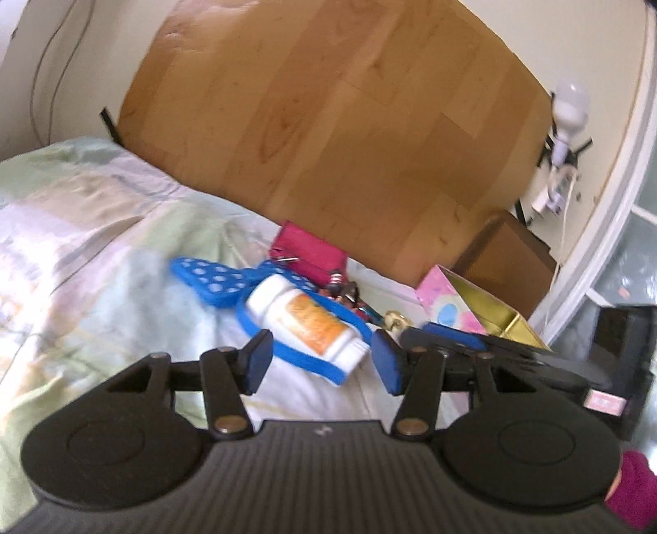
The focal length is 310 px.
Does the camera see the spot at pixel <560, 258> from a shorter distance than the spot at pixel <223, 181>? True or false?
Answer: False
Depth reading at the spot at pixel <415, 127>? Use centimeters. Tell me briefly.
Answer: Estimated at 46.9 cm.
What's the camera depth reading for the spot at pixel <507, 44>? Use centimeters. Tell me briefly.
Answer: I'd estimate 41.0 cm.
Where along the depth axis is the spot at pixel <301, 259>, counting from the camera? Use centimeters. Tell me briefly.
Answer: Close to 37.6 cm.
Which of the two, the spot at pixel <522, 302> or the spot at pixel <514, 439>, is further from the camera? Tell me briefly.
Answer: The spot at pixel <522, 302> is further.
Please compute the straight-line distance between the spot at pixel <223, 181> and the spot at pixel <301, 259>. Use centimeters. Tell me briefly.
Answer: Best guess: 22.3 cm.
Quick check: how far is the spot at pixel <415, 127> from the spot at pixel <522, 302>? Use centimeters. Tell me briefly.
Answer: 55.1 cm or so.
